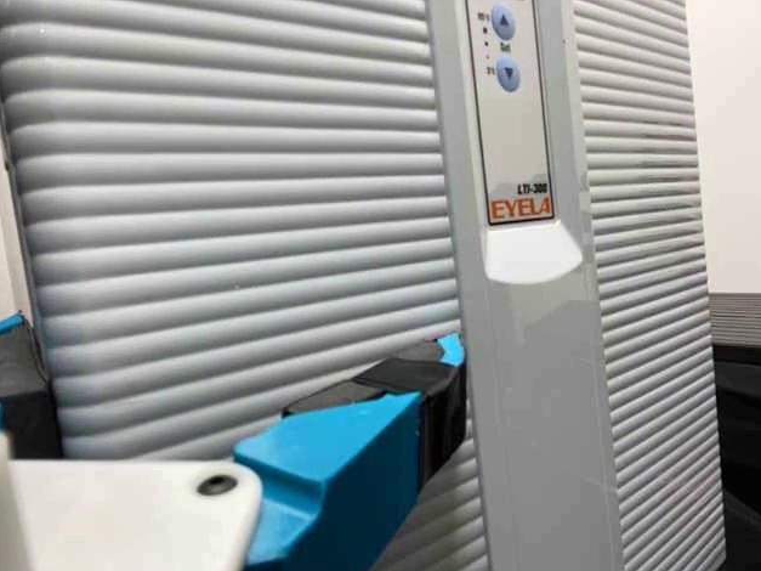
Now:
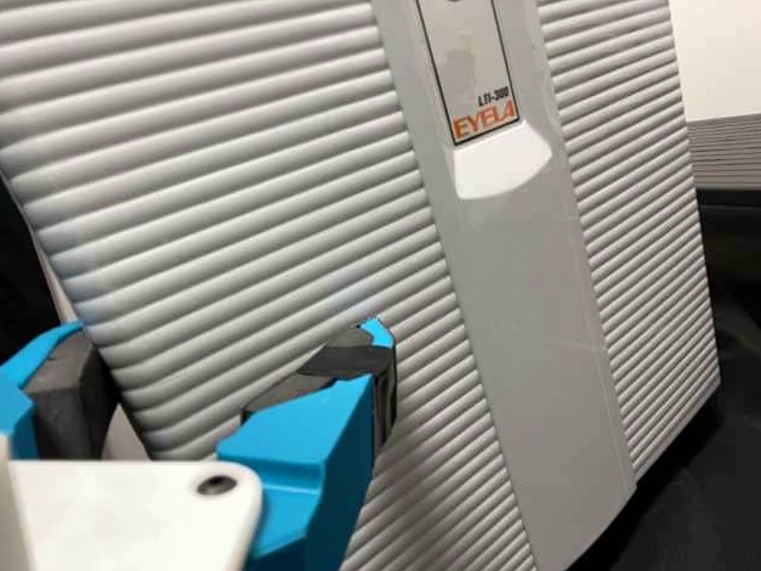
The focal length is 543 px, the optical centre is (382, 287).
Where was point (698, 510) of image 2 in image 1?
out of view
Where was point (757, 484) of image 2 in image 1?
out of view
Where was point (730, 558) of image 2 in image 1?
out of view
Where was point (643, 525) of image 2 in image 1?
out of view
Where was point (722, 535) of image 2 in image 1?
out of view
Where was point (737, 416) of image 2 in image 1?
out of view
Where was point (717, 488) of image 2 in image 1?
out of view
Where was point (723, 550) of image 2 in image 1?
out of view
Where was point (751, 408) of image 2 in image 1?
out of view
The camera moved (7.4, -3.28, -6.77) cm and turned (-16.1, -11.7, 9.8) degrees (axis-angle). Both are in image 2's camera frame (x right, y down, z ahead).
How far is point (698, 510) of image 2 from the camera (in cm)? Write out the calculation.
Match in image 1: out of view, so can't triangulate
Depth by eye: about 32.1 cm
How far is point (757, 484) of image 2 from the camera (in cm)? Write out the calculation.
Match in image 1: out of view, so can't triangulate
Depth by eye: about 32.4 cm
